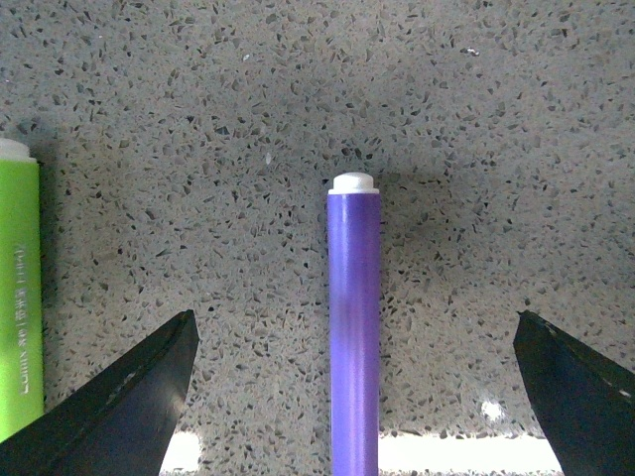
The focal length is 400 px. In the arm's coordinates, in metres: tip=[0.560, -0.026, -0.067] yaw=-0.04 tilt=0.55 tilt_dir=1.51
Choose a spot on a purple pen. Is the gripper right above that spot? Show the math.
Purple pen: at (353, 198)
Going straight down, the gripper lands at: (345, 316)
Offset right in the picture ≈ 0.001 m
Offset up in the picture ≈ 0.034 m
Picture right, in the arm's axes = (cos(yaw), sin(yaw)) = (cos(-0.04), sin(-0.04)) = (0.999, -0.040)
Picture up, in the arm's axes = (-sin(yaw), cos(yaw)) = (0.040, 0.999)
Move = offset right × picture right + offset up × picture up = 0.001 × (0.999, -0.040) + 0.034 × (0.040, 0.999) = (0.002, 0.034) m
Target = tip + move = (0.560, -0.026) + (0.002, 0.034) = (0.562, 0.008) m
Length of the move = √(0.002² + 0.034²) = 0.034 m
Lined up (within 0.02 m)? 0.034 ≥ 0.02, so no
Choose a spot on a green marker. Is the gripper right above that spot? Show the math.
Green marker: at (21, 304)
Going straight down, the gripper lands at: (345, 316)
Offset right in the picture ≈ -0.098 m
Offset up in the picture ≈ 0.001 m
Picture right, in the arm's axes = (cos(yaw), sin(yaw)) = (cos(-0.04), sin(-0.04)) = (0.999, -0.040)
Picture up, in the arm's axes = (-sin(yaw), cos(yaw)) = (0.040, 0.999)
Move = offset right × picture right + offset up × picture up = -0.098 × (0.999, -0.040) + 0.001 × (0.040, 0.999) = (-0.098, 0.005) m
Target = tip + move = (0.560, -0.026) + (-0.098, 0.005) = (0.462, -0.021) m
Length of the move = √((-0.098)² + 0.005²) = 0.098 m
Lined up (within 0.02 m)? 0.098 ≥ 0.02, so no
